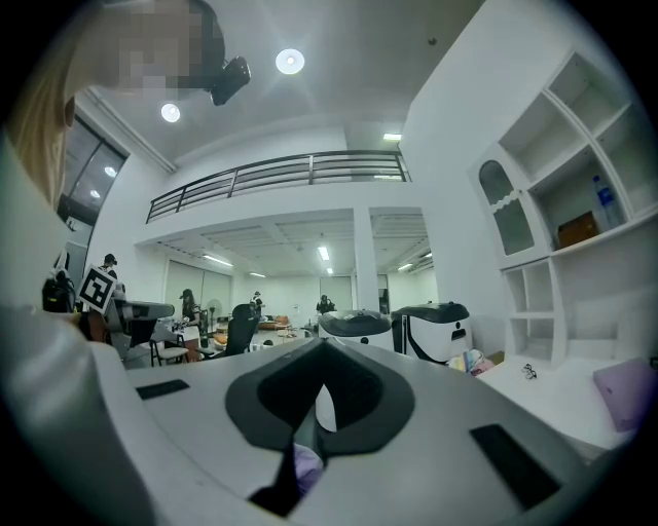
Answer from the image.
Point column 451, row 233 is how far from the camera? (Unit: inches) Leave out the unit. 54.3
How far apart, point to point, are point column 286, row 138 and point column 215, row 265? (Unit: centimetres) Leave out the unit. 542.9
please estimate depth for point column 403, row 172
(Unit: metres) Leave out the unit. 2.319
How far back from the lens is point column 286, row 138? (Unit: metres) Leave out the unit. 2.924
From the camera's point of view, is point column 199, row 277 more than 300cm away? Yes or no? yes
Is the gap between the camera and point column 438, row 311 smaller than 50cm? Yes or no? no
